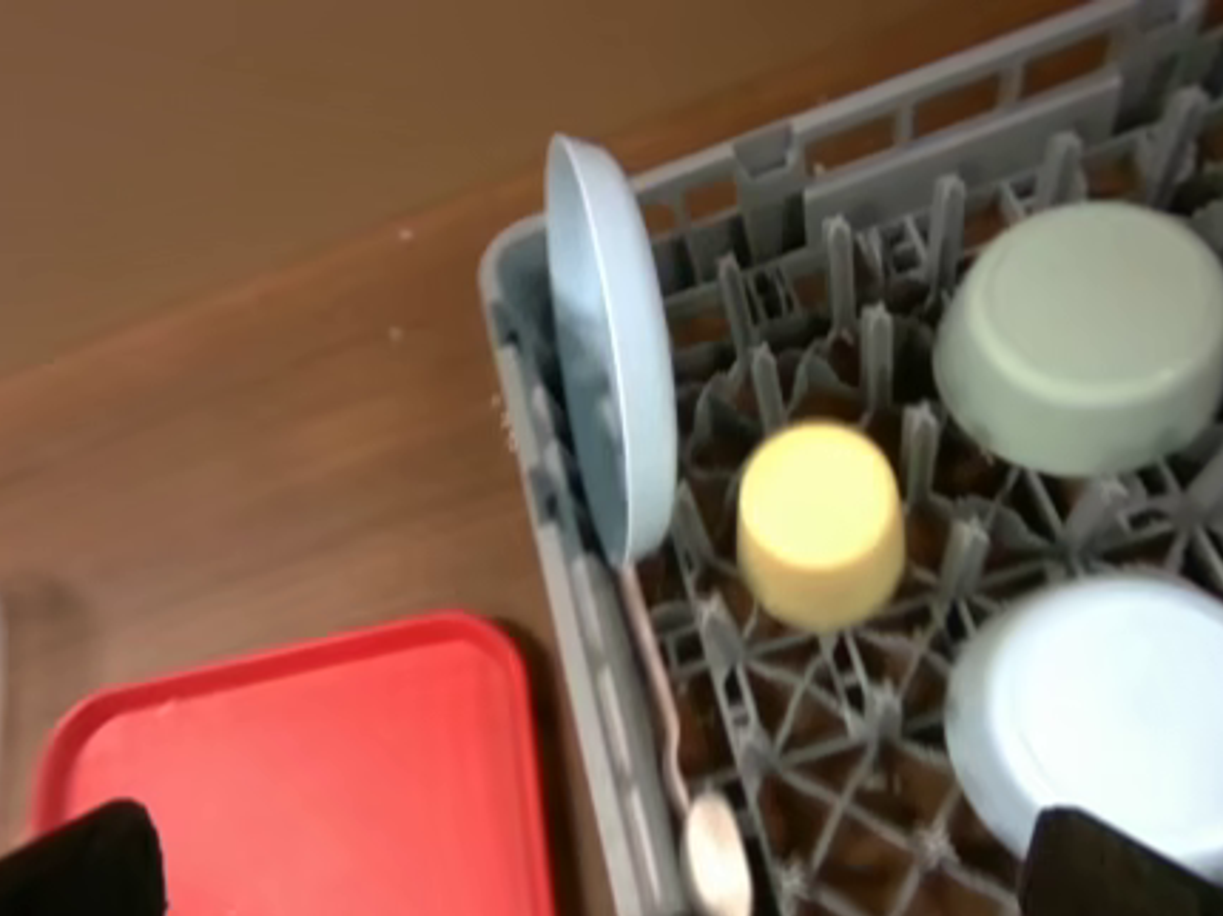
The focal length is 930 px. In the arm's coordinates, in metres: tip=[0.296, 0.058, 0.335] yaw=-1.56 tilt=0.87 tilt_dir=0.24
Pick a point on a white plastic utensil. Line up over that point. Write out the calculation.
White plastic utensil: pixel (709, 829)
Where the gripper would land: (796, 894)
Offset right in the picture ≈ -0.031 m
Offset up in the picture ≈ 0.024 m
Picture right, in the arm's axes = (cos(yaw), sin(yaw)) = (cos(-1.56), sin(-1.56)) = (0.011, -1.000)
Picture up, in the arm's axes = (-sin(yaw), cos(yaw)) = (1.000, 0.011)
Move = offset right × picture right + offset up × picture up = -0.031 × (0.011, -1.000) + 0.024 × (1.000, 0.011) = (0.024, 0.031) m
Target = tip + move = (0.296, 0.058) + (0.024, 0.031) = (0.320, 0.089) m
Distance to move = √(0.024² + 0.031²) = 0.039 m
Lined up before the move (within 0.02 m)? 0.039 ≥ 0.02, so no
